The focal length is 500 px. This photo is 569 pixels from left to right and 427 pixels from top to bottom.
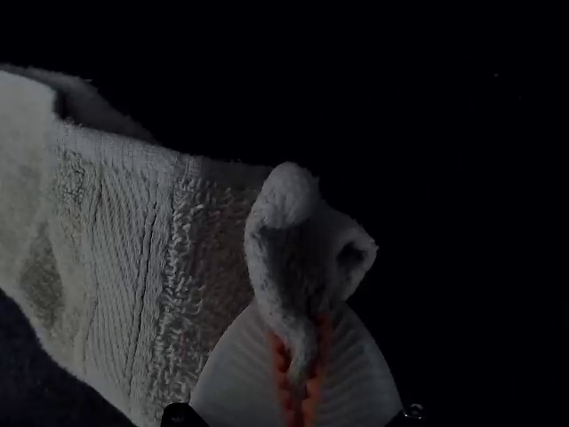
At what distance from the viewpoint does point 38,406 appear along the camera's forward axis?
19.4cm

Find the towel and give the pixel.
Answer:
(116, 231)
